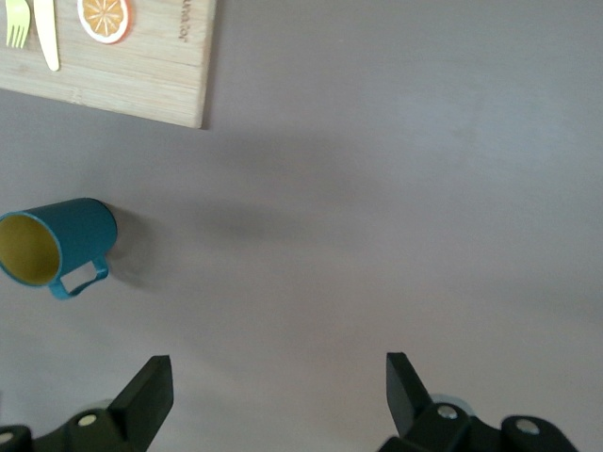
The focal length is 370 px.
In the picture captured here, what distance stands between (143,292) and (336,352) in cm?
26.3

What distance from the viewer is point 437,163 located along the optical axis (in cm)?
38.2

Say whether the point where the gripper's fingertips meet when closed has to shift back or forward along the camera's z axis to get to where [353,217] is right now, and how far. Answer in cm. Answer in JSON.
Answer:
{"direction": "forward", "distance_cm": 24.6}

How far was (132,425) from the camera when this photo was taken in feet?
0.378

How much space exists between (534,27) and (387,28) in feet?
0.443

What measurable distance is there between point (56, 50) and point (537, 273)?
578 millimetres

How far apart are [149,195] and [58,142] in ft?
0.423

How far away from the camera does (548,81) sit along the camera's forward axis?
34.7 cm

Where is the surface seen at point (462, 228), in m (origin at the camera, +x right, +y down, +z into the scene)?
(0.172, 0.001, 0.395)

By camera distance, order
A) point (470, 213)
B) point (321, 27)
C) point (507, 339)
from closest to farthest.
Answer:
point (321, 27)
point (470, 213)
point (507, 339)

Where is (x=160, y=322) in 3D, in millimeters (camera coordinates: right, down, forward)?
(-192, 127, 486)

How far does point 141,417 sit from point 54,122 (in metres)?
0.442

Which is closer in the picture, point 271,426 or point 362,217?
point 362,217

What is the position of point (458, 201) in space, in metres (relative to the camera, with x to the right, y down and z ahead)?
(0.165, -0.027, 0.388)

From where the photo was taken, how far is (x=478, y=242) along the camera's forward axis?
396mm

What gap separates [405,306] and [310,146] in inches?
8.47

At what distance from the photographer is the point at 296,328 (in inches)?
17.98

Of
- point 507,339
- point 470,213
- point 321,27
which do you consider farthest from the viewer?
point 507,339

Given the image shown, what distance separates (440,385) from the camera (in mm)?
447

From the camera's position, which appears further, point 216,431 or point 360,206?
point 216,431

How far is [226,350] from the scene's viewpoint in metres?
0.481

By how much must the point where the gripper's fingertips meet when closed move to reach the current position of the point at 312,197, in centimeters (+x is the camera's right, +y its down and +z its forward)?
(2.0, -9.4, 24.7)

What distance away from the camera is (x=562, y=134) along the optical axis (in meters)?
0.357

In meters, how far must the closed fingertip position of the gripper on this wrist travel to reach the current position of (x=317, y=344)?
0.308

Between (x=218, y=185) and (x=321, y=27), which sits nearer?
(x=321, y=27)

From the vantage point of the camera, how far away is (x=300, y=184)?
0.409m

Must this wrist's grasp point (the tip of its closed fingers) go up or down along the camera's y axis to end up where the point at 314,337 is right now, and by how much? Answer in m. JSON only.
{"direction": "down", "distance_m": 0.078}
